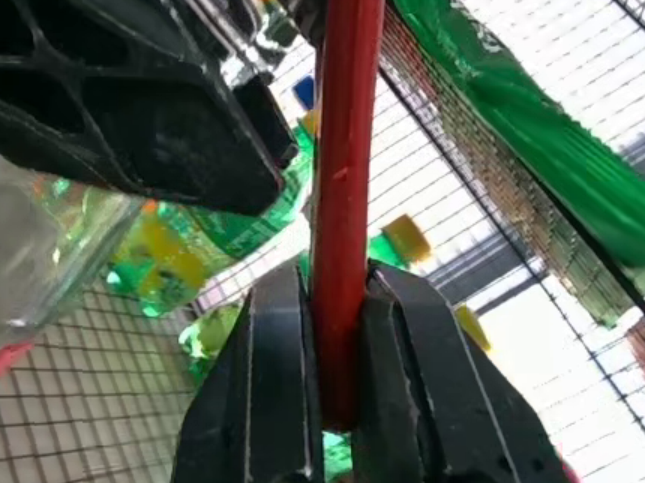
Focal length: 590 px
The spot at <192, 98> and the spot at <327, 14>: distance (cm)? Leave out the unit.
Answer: 2.0
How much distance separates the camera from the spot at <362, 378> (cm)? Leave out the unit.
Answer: 7.8
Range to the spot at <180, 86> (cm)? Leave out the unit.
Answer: 6.8
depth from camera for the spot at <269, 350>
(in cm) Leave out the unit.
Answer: 7.3
